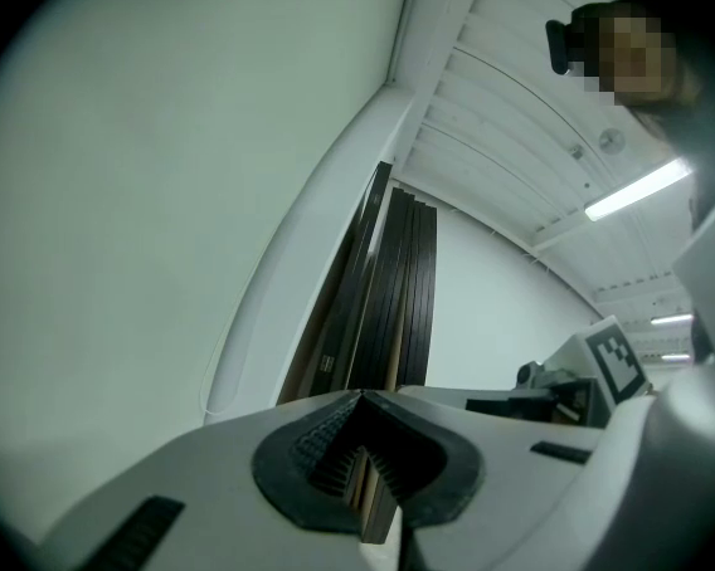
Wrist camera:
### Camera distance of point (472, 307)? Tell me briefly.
Roughly 1.775 metres from the viewpoint.

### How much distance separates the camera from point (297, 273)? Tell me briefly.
Estimated at 0.594 metres.

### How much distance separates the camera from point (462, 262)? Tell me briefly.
Somewhere near 1.902 metres.

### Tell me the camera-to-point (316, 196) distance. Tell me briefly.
0.666 metres.

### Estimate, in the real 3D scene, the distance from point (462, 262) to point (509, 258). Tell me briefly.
Straight line: 0.813 metres.

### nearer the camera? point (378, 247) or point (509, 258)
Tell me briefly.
Point (378, 247).

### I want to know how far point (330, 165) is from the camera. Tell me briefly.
About 0.709 metres.

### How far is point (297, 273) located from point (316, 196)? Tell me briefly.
Looks like 0.303 metres.

